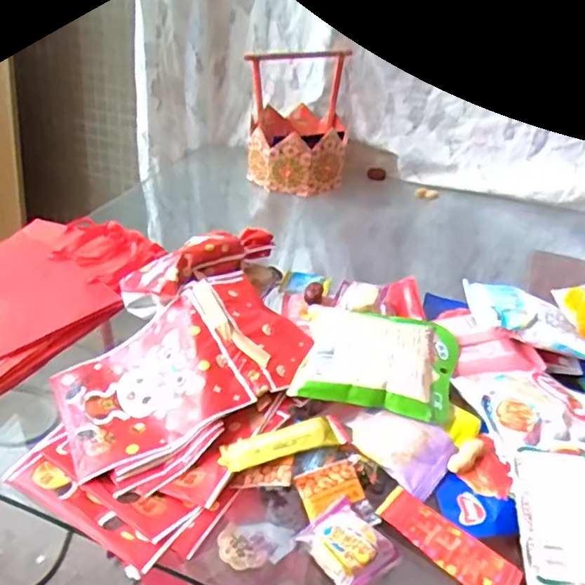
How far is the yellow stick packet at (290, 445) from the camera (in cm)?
47.6
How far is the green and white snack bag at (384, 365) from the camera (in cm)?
54.6
